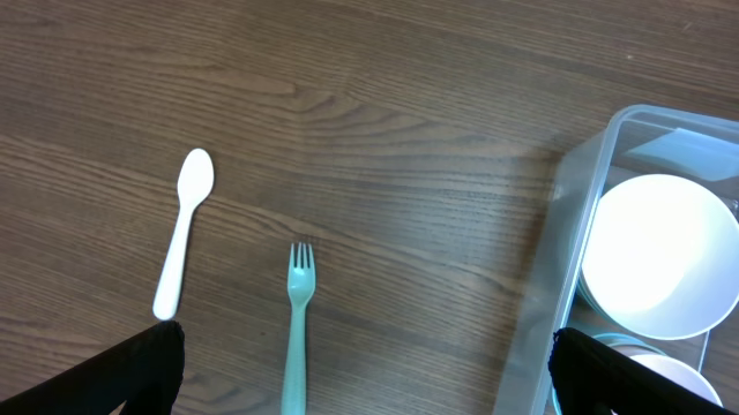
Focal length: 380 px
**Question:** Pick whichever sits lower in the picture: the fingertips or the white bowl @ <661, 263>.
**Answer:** The fingertips are lower in the picture.

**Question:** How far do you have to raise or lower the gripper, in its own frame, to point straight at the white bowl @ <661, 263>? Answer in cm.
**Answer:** The gripper's vertical error to the white bowl @ <661, 263>, expressed in its own frame, is 10 centimeters down.

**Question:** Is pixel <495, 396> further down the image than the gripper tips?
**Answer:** Yes.

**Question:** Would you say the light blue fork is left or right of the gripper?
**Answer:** The light blue fork is positioned to the gripper's left.

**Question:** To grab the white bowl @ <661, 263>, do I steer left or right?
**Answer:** Aligning the TCP with the white bowl @ <661, 263> requires a shift to the right.

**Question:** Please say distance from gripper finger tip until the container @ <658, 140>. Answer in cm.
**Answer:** Distance from the fingertips to the container @ <658, 140>: 29 centimeters.

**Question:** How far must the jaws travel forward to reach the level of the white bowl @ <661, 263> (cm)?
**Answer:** The white bowl @ <661, 263> lies ahead of the gripper tips, along the gripper axis, by 19 centimeters.

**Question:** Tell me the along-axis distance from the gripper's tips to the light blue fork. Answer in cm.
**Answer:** To be level with the light blue fork, the gripper must still advance 21 centimeters.

